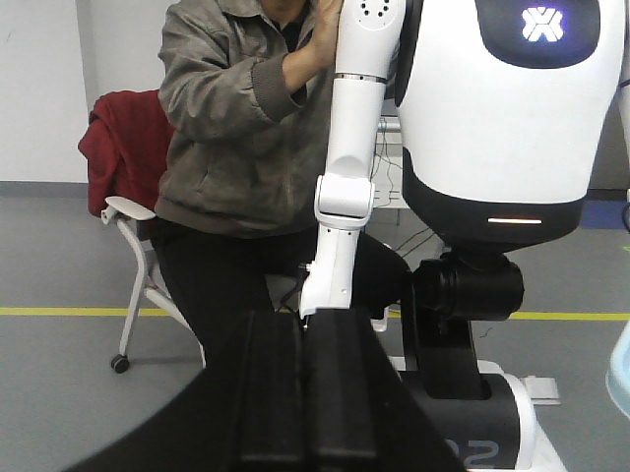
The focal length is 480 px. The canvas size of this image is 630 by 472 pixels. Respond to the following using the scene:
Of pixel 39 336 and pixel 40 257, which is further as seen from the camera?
pixel 40 257

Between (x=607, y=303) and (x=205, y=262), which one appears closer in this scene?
(x=205, y=262)

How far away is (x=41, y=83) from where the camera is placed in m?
3.349

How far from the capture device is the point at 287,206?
115.7 centimetres

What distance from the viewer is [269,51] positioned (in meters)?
1.041

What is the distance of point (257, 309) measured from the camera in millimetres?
1103

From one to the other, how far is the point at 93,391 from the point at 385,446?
176.2 cm

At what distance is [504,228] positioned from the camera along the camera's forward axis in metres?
0.715

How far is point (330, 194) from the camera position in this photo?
2.592 feet

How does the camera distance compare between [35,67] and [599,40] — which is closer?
[599,40]

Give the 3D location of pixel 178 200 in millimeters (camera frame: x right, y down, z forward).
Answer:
(-303, -41, 1182)

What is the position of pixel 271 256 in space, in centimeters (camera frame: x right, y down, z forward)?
(-8.5, 10.6, 130.5)

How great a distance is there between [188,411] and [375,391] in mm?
34

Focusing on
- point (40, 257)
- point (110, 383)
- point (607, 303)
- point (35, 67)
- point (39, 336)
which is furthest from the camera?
point (35, 67)

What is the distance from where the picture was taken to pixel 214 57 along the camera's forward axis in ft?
3.213

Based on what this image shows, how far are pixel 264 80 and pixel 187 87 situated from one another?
168 millimetres

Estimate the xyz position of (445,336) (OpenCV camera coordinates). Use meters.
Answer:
(0.304, 0.256, 1.036)

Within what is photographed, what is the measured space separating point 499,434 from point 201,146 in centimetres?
85.0

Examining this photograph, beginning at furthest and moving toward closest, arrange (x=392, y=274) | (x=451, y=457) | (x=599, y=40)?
1. (x=392, y=274)
2. (x=599, y=40)
3. (x=451, y=457)

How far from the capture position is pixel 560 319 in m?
2.076

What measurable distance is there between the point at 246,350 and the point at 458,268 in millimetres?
779

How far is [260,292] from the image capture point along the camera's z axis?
1188 mm
